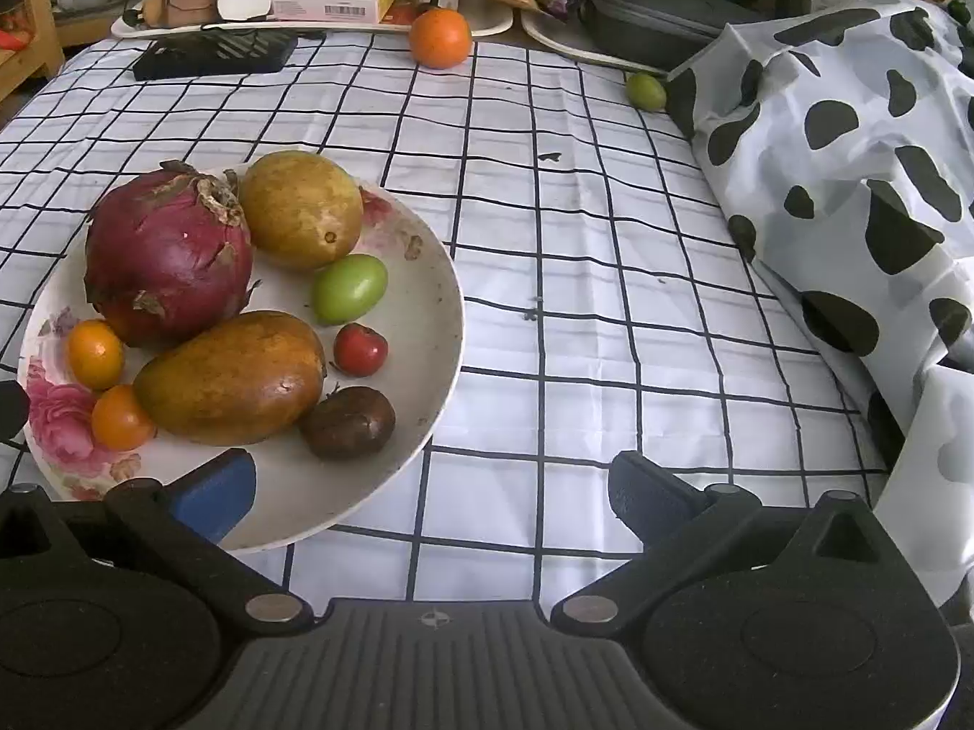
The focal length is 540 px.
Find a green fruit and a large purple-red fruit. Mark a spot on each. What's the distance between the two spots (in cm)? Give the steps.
Green fruit: at (354, 282), depth ≈ 23.2 cm
Large purple-red fruit: at (166, 247), depth ≈ 18.4 cm
Difference in the image plane ≈ 6.7 cm
Depth difference = 23.2 - 18.4 = 4.8 cm
Distance = √(difference in the image plane² + depth difference²) = √(6.7² + 4.8²) = 8.2 cm
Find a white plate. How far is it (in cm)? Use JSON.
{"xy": [306, 494], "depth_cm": 18.7}
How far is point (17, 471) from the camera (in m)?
0.186
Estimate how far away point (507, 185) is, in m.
0.320
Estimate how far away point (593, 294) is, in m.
0.269
